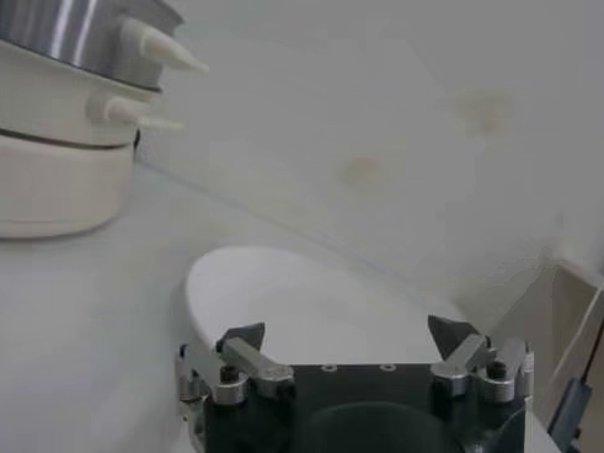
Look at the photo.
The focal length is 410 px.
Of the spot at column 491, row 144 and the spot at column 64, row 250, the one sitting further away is the spot at column 491, row 144.
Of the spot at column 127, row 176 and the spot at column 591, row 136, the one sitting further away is the spot at column 591, row 136.
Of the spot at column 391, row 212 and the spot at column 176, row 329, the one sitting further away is the spot at column 391, row 212.
